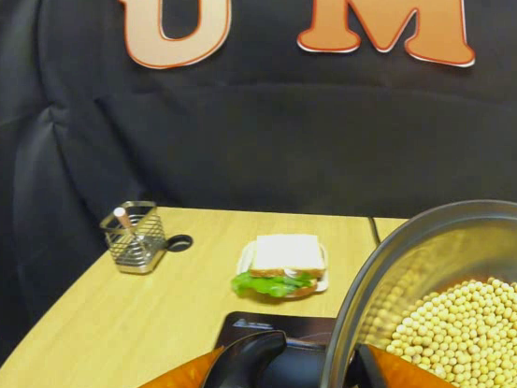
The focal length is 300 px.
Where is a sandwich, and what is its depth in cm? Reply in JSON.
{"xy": [289, 265], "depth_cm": 42.0}
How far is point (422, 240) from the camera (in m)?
0.172
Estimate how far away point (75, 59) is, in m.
0.527
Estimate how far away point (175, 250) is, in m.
0.519
